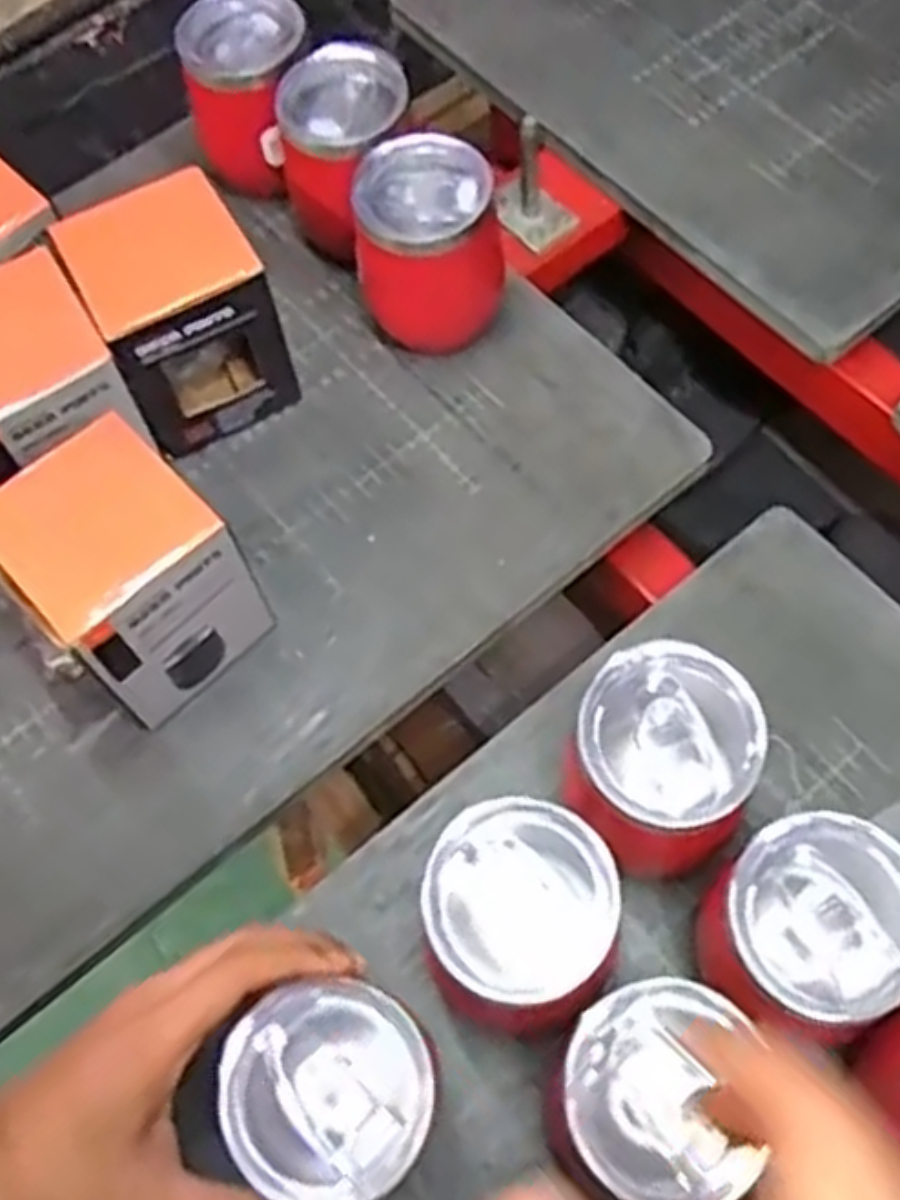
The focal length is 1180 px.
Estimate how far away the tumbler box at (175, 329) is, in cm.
67.2
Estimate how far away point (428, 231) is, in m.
0.651
